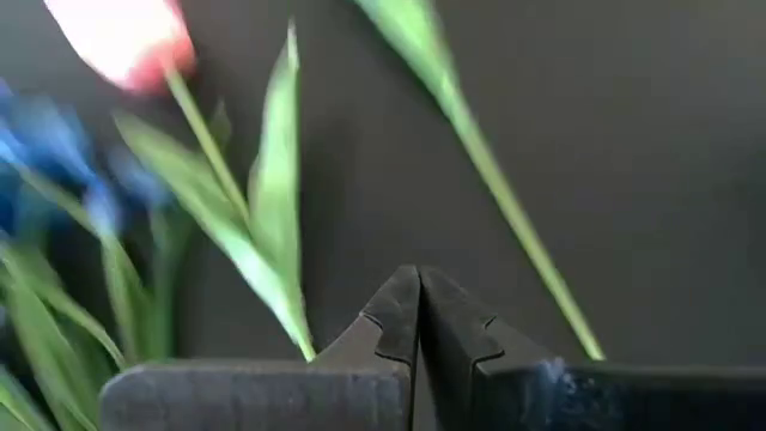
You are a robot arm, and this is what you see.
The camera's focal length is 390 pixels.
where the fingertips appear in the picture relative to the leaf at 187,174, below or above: below
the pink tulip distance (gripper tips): 0.12 m
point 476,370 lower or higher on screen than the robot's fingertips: lower
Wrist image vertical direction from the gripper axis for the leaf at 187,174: up
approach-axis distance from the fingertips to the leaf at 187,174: 0.04 m
